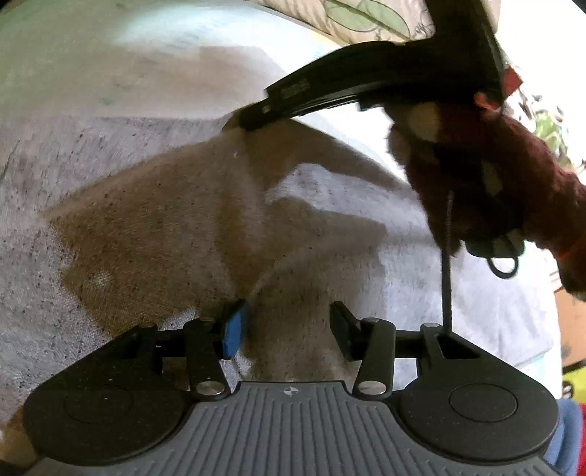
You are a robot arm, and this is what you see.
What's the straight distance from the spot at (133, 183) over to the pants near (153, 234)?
3.7 centimeters.

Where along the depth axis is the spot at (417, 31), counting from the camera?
39.5 centimeters.

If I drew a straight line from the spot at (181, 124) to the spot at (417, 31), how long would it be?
52.5 centimeters.

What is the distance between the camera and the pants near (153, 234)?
13.9 centimeters.

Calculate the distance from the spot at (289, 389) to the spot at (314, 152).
20.5 centimeters.

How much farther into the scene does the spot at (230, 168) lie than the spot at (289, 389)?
12.1 centimeters.

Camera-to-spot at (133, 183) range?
14.4 centimeters.

